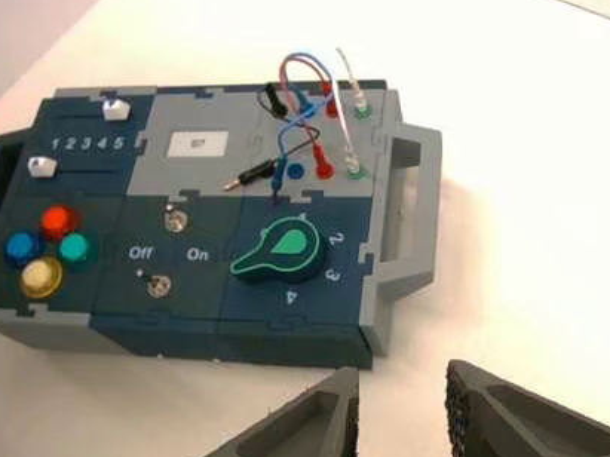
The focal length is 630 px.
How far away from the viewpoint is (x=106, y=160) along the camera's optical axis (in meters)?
0.522

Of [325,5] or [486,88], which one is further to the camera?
[325,5]

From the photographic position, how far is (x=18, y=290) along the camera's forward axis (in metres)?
0.485

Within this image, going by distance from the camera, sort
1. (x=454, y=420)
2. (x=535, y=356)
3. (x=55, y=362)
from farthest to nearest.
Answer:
(x=55, y=362) → (x=535, y=356) → (x=454, y=420)

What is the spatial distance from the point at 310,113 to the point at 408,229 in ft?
0.370

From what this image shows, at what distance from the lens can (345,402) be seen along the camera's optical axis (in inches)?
3.92

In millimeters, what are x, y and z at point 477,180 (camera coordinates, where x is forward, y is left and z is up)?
(532, -147, 41)

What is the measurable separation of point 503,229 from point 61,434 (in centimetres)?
39.5

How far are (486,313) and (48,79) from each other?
0.545m

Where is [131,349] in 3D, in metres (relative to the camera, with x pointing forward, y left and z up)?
(0.499, 0.134, -0.095)

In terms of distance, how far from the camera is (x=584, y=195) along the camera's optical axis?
500 mm

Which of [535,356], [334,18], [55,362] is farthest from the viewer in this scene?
[334,18]

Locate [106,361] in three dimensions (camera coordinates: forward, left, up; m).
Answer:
(0.535, 0.164, -0.112)

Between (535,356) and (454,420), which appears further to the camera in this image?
(535,356)

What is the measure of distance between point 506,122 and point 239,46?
0.291 m

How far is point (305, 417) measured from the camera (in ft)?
0.310

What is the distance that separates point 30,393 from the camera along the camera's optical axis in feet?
1.774

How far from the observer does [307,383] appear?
1.573 ft

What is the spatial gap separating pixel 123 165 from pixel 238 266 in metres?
0.153

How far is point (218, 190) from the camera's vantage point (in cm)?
47.4

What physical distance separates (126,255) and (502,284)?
0.285 meters

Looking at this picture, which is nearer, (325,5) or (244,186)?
(244,186)

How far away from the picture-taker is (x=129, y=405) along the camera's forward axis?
1.678 feet
